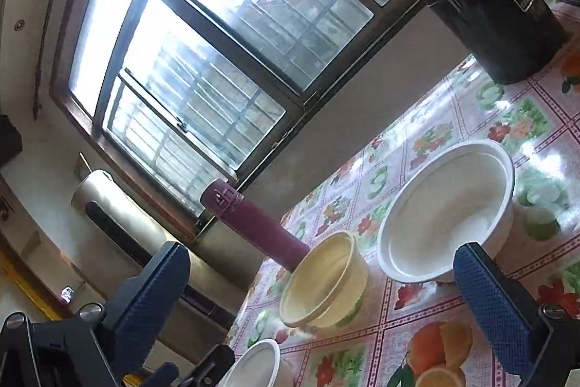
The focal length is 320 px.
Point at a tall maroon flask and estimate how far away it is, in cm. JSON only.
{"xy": [236, 211], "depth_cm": 54.1}
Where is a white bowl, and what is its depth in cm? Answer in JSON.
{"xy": [456, 202], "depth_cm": 30.3}
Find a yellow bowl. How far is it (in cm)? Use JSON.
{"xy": [328, 263], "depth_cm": 43.4}
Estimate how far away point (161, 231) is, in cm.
188.7
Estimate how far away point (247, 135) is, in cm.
182.2
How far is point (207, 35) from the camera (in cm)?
148.6
